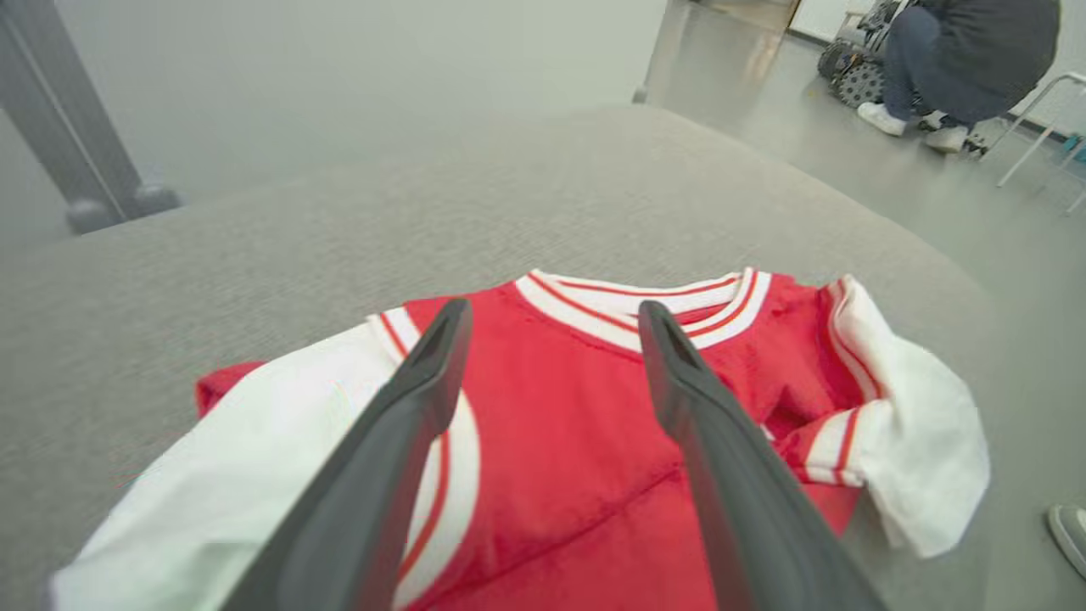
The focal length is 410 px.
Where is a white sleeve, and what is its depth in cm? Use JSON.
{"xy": [288, 401], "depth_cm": 14.8}
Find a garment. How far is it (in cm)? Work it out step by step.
Pixel: (914, 70)
Opposite edges: (887, 41), (973, 124)
Size in the image = sqrt((973 - 887)^2 + (124 - 41)^2) = 120 px
True size ≈ 55.8 cm
Depth = focal length * true size / size in the image = 410 * 55.8 / 120 = 190.7 cm
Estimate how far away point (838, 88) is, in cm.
229.1
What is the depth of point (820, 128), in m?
2.041
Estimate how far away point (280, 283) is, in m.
0.224
